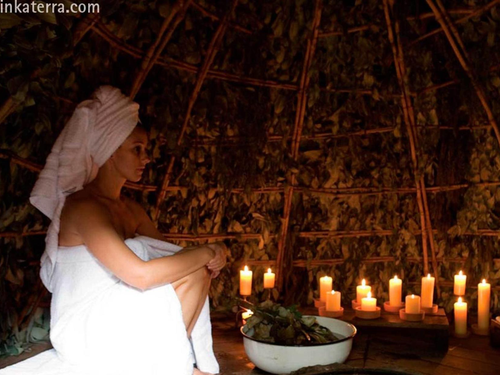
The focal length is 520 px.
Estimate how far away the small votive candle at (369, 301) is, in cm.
286.3
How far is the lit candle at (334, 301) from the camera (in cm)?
289.6
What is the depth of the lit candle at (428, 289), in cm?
304.3
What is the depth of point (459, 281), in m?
3.193
